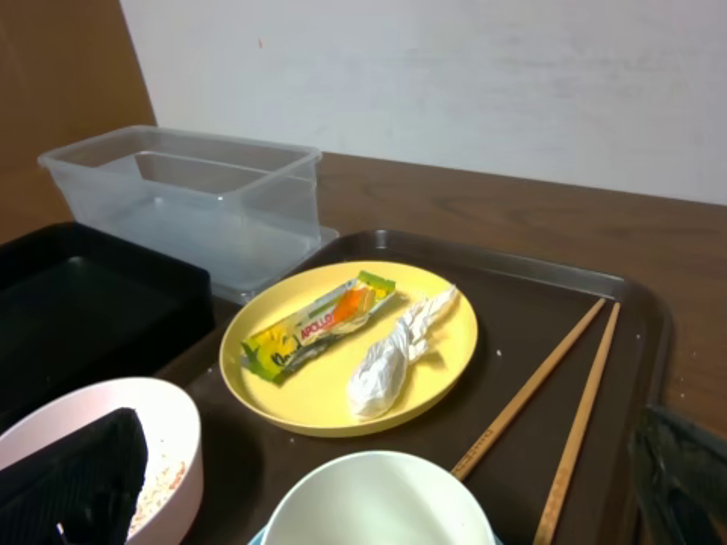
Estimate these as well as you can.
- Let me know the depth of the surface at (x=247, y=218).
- 0.408 metres
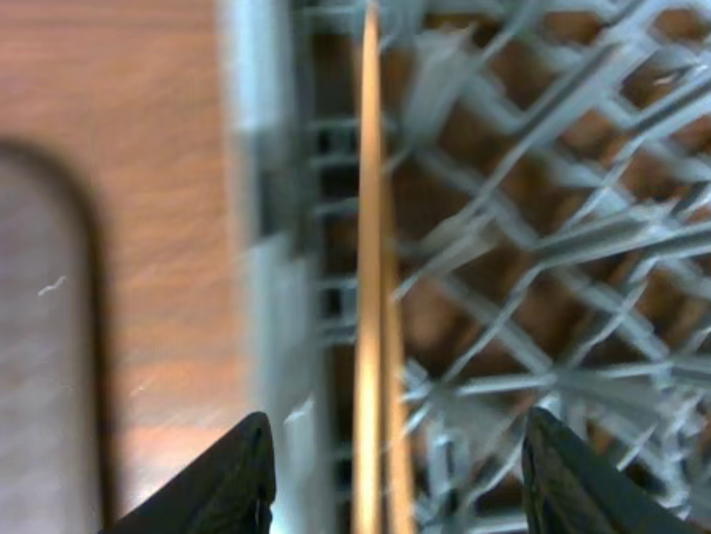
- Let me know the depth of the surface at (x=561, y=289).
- 0.224 metres
